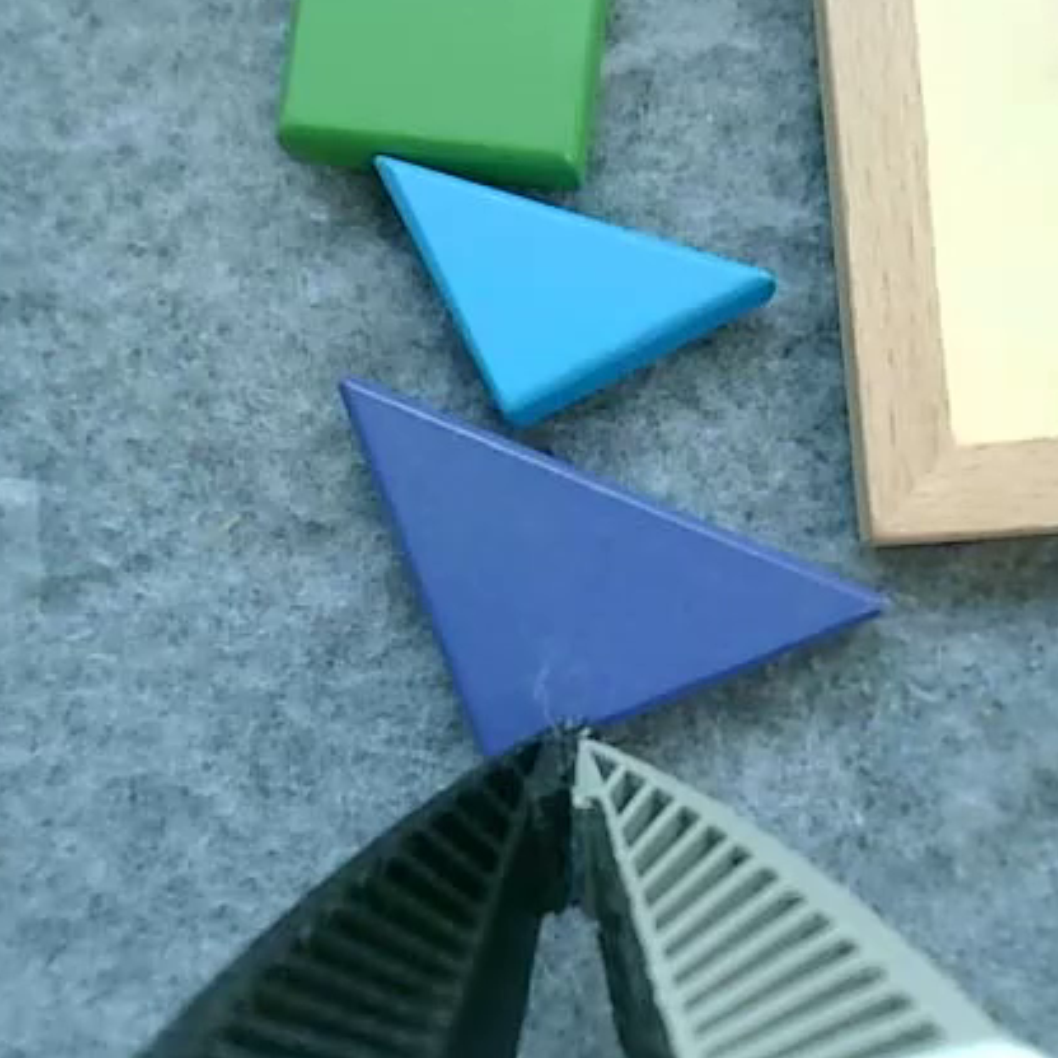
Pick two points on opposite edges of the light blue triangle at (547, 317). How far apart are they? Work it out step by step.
True span ≈ 2.4 cm
Endpoints: (516, 422), (578, 215)
Span in pixels = √((578 − 516)² + (422 − 215)²) = 216 px
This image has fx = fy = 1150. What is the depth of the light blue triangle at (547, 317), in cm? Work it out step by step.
Distance = focal length × true span ÷ span in pixels = 1150 × 2.4 ÷ 216 = 12.8 cm
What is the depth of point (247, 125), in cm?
13.8
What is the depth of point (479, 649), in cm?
12.5
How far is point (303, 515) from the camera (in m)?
0.14
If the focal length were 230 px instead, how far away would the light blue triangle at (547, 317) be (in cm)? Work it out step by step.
Distance = focal length × true span ÷ span in pixels = 230 × 2.4 ÷ 216 = 2.6 cm
